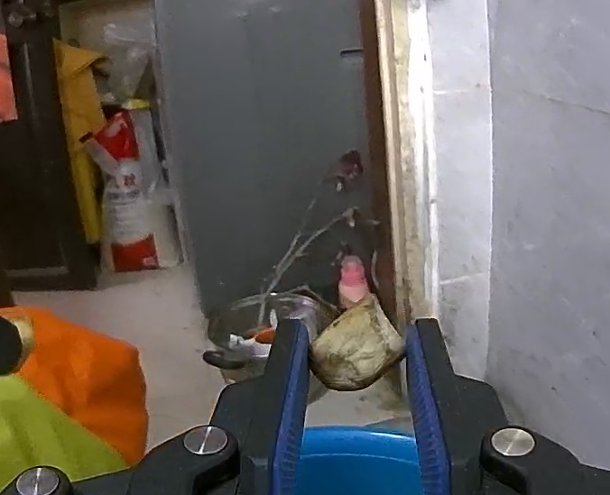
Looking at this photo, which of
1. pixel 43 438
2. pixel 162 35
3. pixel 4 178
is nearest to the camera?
pixel 43 438

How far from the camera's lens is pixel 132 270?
64.96 inches

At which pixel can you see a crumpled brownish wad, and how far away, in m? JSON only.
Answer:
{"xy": [355, 355], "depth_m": 0.121}

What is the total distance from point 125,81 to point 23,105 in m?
0.356

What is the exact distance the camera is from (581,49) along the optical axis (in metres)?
0.523

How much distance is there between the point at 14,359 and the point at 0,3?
4.864ft

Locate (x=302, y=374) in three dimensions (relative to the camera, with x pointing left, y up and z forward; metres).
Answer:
(0.001, -0.026, 0.111)

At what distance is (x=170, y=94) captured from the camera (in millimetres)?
1025

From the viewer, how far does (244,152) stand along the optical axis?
1.097m

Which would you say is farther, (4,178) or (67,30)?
(67,30)

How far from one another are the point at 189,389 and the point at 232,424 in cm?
107.5

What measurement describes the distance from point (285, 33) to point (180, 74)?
0.222m

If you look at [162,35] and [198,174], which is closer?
[162,35]

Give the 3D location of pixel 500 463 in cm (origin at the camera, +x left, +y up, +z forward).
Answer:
(-2.8, -3.2, 7.3)

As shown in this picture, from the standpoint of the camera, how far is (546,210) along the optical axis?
0.666m

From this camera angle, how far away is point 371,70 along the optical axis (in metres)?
0.814

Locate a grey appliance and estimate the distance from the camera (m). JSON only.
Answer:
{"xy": [264, 114], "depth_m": 1.081}

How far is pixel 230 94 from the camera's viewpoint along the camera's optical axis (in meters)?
1.052

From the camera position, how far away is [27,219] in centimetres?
145.9

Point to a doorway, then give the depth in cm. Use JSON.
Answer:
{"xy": [174, 42], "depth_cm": 98.9}
